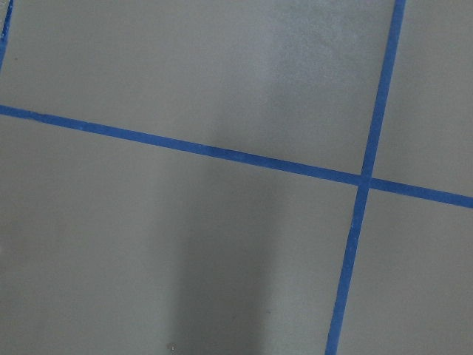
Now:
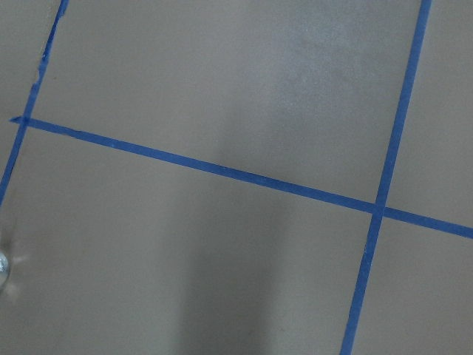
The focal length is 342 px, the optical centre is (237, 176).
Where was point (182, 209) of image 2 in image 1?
[157, 192]
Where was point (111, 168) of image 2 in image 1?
[80, 152]
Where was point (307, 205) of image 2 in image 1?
[289, 180]
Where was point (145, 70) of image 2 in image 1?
[110, 45]
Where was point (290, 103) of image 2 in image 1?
[267, 72]
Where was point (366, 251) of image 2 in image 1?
[352, 226]
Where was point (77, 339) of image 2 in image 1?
[57, 331]
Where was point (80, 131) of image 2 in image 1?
[46, 114]
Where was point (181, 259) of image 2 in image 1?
[160, 244]
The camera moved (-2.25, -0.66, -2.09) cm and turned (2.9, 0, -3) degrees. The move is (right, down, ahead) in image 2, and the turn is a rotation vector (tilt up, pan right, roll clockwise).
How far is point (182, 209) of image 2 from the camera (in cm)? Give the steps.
Match in image 1: (157, 192)
Lens distortion: small
Without the rotation = (157, 192) rotated by (-2.9, 0, 3) degrees = (156, 205)
Disparity in x = 156 - 182 = -26 px
Pixels from centre = 156 - 237 = -81 px
Depth = (focal length · move right - pixels from centre · move ahead) / disparity = (342 · (-2.25) - (-81) · (-2.09)) / (-26) = (-769.5 - 169.29) / (-26) = -938.79 / (-26) = 36.1 cm
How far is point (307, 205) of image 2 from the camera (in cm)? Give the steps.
Match in image 1: (289, 180)
Lens distortion: small
Without the rotation = (289, 180) rotated by (-2.9, 0, 3) degrees = (288, 200)
Disparity in x = 288 - 307 = -19 px
Pixels from centre = 288 - 237 = 51 px
Depth = (focal length · move right - pixels from centre · move ahead) / disparity = (342 · (-2.25) - 51 · (-2.09)) / (-19) = (-769.5 - (-106.59)) / (-19) = -662.91 / (-19) = 34.9 cm
